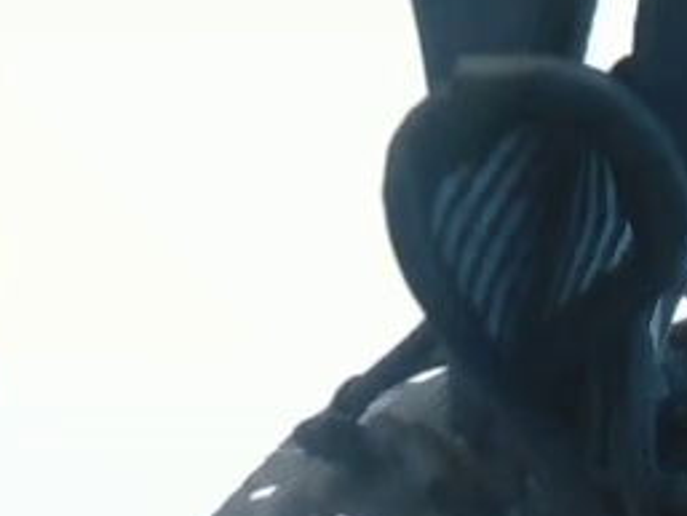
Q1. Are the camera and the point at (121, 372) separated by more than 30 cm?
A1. yes

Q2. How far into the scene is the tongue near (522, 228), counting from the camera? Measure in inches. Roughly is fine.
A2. 6 in or so.

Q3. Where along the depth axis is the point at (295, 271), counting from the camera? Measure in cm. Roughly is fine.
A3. The depth is 55 cm.

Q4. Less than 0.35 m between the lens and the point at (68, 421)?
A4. no

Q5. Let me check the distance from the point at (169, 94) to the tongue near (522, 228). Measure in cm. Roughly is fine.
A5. Close to 46 cm.

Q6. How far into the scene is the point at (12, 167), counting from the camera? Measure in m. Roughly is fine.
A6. It's roughly 0.57 m from the lens.

